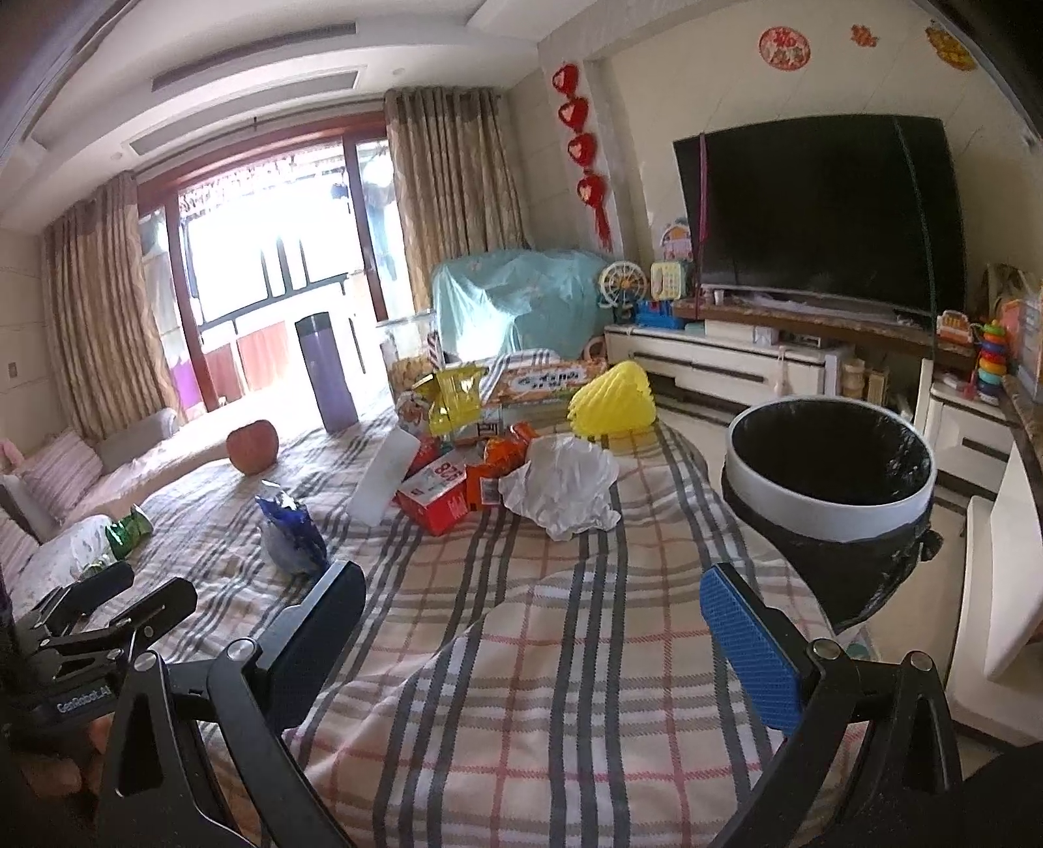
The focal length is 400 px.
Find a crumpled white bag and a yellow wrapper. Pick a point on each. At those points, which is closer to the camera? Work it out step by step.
Crumpled white bag: at (564, 486), depth: about 26.1 cm
Yellow wrapper: at (613, 398), depth: about 35.3 cm
Depths: 26.1 < 35.3
Closer: crumpled white bag
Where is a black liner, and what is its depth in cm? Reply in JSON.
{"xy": [832, 477], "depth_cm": 33.7}
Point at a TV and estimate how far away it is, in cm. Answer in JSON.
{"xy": [822, 209], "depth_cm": 94.4}
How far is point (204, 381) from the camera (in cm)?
198.2
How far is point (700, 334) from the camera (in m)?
1.530
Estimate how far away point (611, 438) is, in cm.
38.5
